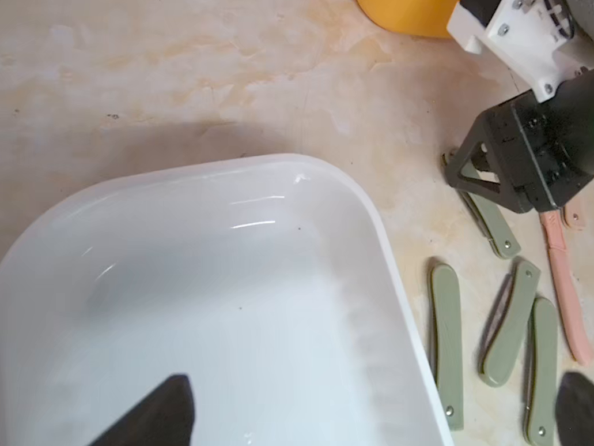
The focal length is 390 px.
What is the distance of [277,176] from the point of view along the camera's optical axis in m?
0.22

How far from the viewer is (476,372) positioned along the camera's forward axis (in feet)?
0.89

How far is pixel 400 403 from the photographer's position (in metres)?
0.22

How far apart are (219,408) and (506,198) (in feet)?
0.68

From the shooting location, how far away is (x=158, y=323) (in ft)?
0.77

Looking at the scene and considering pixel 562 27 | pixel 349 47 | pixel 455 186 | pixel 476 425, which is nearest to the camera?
pixel 562 27

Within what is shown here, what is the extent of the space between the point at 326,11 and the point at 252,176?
189 mm

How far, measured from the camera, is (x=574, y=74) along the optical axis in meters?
0.20

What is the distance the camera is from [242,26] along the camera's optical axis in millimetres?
295

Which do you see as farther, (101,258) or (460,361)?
(460,361)

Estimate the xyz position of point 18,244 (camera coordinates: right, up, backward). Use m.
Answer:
(-0.100, -0.006, -0.169)

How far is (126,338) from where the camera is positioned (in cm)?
22.9

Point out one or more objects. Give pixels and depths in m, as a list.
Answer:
- white box (203, 311): 0.240 m

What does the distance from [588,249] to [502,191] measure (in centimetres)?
16.7

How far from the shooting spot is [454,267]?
11.34 inches

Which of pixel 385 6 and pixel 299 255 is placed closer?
pixel 299 255

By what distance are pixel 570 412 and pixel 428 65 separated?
0.31 m

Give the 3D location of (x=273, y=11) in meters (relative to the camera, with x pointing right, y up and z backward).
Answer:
(-0.018, 0.160, -0.305)
